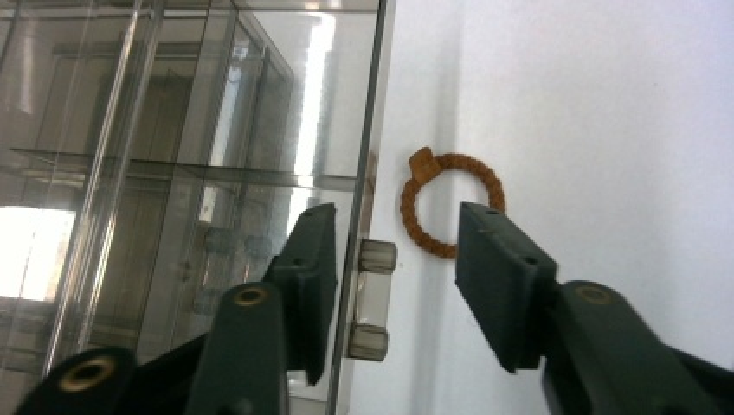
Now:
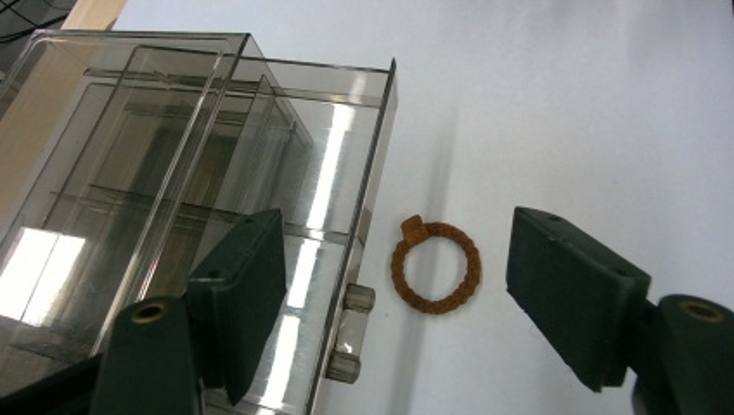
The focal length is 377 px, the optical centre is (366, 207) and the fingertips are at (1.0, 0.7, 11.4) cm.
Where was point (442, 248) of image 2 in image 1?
[458, 182]
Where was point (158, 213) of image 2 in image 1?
[103, 174]
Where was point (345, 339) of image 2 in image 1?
[365, 308]
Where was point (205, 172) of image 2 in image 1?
[167, 120]
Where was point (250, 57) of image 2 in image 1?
out of view
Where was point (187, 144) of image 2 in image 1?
[123, 91]
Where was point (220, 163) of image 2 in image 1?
[177, 107]
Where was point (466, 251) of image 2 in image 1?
[487, 183]
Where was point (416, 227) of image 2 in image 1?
[426, 161]
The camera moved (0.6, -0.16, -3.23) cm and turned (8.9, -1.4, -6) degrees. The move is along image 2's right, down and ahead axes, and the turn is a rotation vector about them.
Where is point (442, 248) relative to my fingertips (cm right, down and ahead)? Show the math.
Match in image 1: (458, 182)
Lens distortion: small
Corrected for the turn = (458, 182) rotated by (-8.9, 1.4, 6) degrees = (467, 251)
Shift in x = 467 - 442 = 25 px
Pixels from centre = 467 - 366 = 101 px
Depth = (focal length × move right - pixels from centre × move ahead) / shift = (377 × 0.6 - 101 × (-3.23)) / 25 = (226.2 - (-326.23)) / 25 = 552.43 / 25 = 22.1 cm
Right of the camera = (x - centre x) × depth / focal length = (442 - 366) × 22.1 / 377 = 4.5 cm
Down from the camera = (y - centre y) × depth / focal length = (248 - 207) × 22.1 / 377 = 2.4 cm
From the fingertips = (right, down, depth) - fingertips = (4.5, 2.4, 22.1) - (1.0, 0.7, 11.4) = (3.5, 1.7, 10.7) cm
If I closed now, would that point be between the fingertips? no
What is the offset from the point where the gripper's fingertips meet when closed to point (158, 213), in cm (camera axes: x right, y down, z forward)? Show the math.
Match in image 1: (103, 174)
Lens distortion: small
Corrected for the turn = (103, 174) rotated by (-8.9, 1.4, 6) degrees = (120, 206)
Shift in x = 120 - 158 = -38 px
Pixels from centre = 120 - 366 = -246 px
Depth = (focal length × move right - pixels from centre × move ahead) / shift = (377 × 0.6 - (-246) × (-3.23)) / (-38) = (226.2 - 794.58) / (-38) = -568.38 / (-38) = 15.0 cm
Right of the camera = (x - centre x) × depth / focal length = (158 - 366) × 15.0 / 377 = -8.3 cm
Down from the camera = (y - centre y) × depth / focal length = (213 - 207) × 15.0 / 377 = 0.2 cm
From the fingertips = (right, down, depth) - fingertips = (-8.3, 0.2, 15.0) - (1.0, 0.7, 11.4) = (-9.3, -0.5, 3.6) cm
If I closed now, would that point be between the fingertips? no
